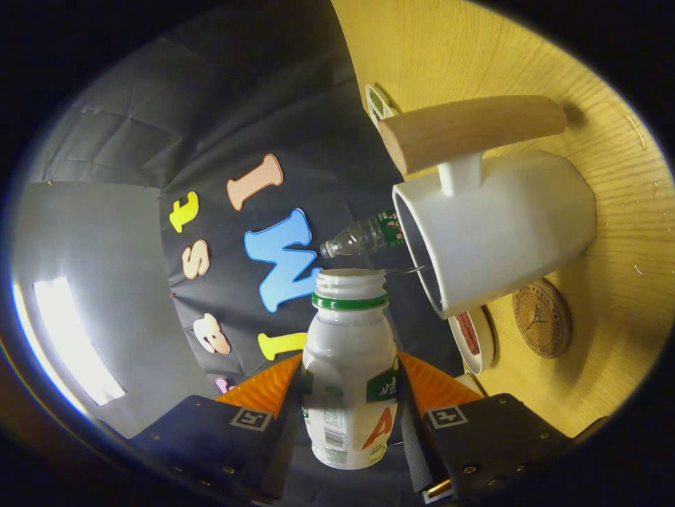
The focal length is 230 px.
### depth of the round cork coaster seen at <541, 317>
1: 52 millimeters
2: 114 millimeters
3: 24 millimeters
2

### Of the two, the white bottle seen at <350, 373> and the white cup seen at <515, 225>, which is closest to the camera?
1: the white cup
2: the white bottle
1

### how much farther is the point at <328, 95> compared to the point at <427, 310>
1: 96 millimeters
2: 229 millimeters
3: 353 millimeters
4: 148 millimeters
4

